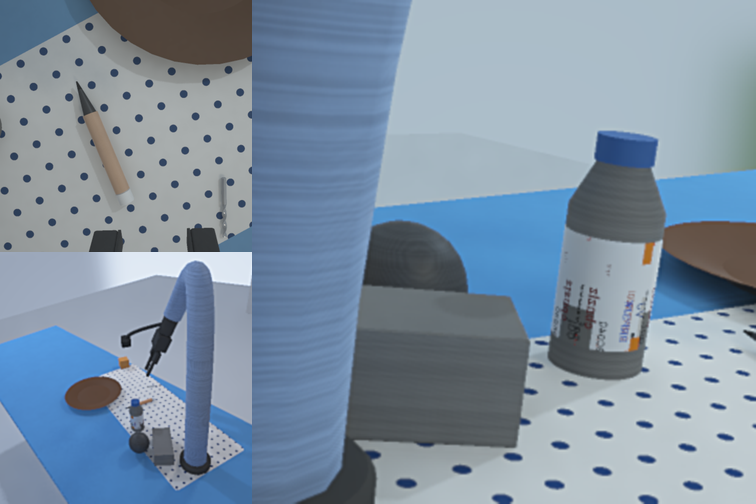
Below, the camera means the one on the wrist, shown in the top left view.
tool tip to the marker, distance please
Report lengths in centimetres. approx. 11.7cm
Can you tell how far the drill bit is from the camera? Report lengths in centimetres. approx. 24.5cm
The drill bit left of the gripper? no
